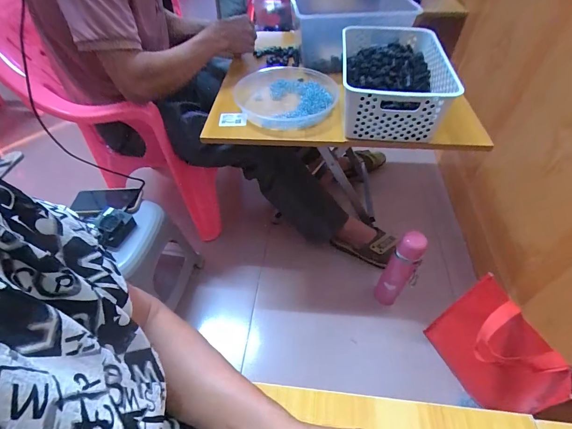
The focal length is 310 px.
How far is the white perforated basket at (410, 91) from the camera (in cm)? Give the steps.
Edge pixels: (342, 84), (462, 84)
Real span ~ 25.4 cm
Span in pixels = 462 - 342 = 120 px
Depth = focal length * real span / span in pixels = 310 * 25.4 / 120 = 65.6 cm
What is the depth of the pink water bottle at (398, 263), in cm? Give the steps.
Edge pixels: (422, 233), (383, 305)
Real span ~ 21.4 cm
Span in pixels = sqrt((422 - 383)**2 + (305 - 233)**2) = 82 px
Depth = focal length * real span / span in pixels = 310 * 21.4 / 82 = 80.9 cm
